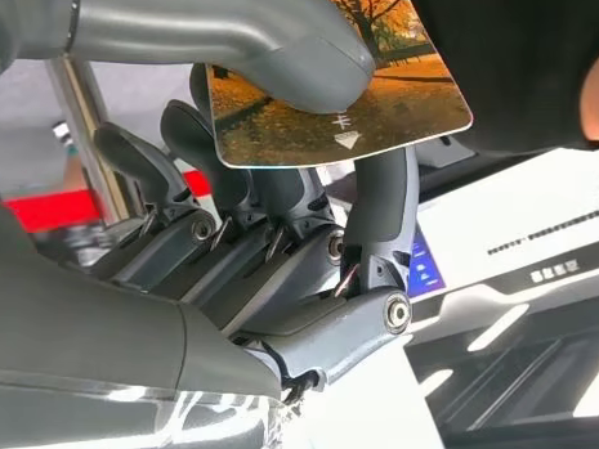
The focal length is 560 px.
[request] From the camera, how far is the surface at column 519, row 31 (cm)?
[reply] About 59.2 cm
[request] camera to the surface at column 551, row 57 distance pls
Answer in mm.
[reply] About 578 mm
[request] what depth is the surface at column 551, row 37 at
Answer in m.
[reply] About 0.572 m
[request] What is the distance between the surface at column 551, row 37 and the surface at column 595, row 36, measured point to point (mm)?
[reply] About 45 mm
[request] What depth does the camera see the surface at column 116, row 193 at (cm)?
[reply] About 80.9 cm
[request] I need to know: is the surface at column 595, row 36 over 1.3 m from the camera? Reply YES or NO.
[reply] NO
